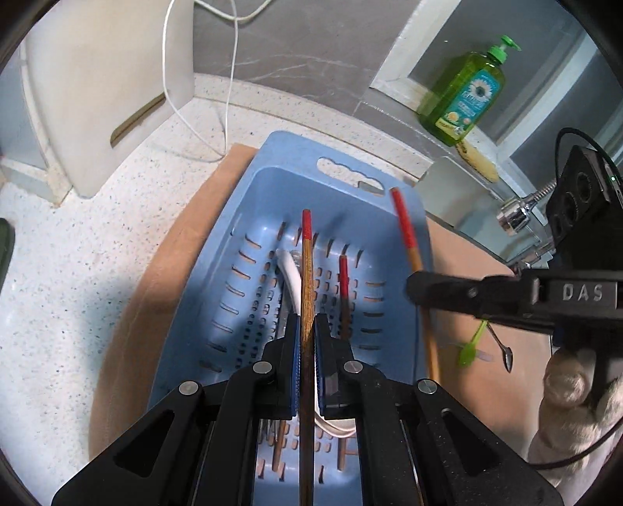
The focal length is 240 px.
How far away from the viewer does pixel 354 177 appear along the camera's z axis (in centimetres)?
22.8

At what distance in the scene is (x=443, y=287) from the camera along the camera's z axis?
0.370 ft

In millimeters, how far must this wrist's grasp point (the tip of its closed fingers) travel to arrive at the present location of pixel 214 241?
77

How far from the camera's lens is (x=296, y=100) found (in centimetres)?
33.6

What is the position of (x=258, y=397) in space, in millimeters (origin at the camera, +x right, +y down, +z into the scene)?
(-16, 46, 69)

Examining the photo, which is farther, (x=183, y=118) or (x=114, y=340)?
(x=183, y=118)

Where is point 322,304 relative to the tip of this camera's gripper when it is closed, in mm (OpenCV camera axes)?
(14, 9, 99)

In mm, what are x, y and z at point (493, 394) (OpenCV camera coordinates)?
(256, 187, 215)

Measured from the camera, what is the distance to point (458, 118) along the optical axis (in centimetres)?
31.8

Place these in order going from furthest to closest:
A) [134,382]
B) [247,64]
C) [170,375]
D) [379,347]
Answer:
1. [247,64]
2. [379,347]
3. [134,382]
4. [170,375]

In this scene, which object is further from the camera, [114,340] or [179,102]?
[179,102]

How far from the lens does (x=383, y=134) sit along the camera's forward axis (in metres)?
0.367

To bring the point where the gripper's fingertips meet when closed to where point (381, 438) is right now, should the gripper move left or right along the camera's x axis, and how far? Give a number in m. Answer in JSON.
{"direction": "right", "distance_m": 0.019}

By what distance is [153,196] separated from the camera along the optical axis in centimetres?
22.5

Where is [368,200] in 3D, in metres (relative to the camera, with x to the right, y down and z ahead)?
(0.056, -0.054, 0.211)

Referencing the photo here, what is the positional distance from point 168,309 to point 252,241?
103 millimetres

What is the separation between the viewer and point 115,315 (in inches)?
6.34

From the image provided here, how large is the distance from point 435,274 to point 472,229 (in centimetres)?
37.5

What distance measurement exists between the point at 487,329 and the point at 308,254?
11.95 inches

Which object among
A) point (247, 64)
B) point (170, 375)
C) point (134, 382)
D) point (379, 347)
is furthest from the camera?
point (247, 64)

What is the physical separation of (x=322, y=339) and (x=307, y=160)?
17.1 centimetres

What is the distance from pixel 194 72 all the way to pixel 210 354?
0.446m

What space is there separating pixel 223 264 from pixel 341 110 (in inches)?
13.39

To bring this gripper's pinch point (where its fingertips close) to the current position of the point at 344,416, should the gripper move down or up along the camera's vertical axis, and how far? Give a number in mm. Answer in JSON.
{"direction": "down", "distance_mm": 18}

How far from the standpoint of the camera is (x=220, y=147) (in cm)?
29.1

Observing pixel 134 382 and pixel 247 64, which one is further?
pixel 247 64

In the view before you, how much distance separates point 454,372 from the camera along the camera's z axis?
214mm
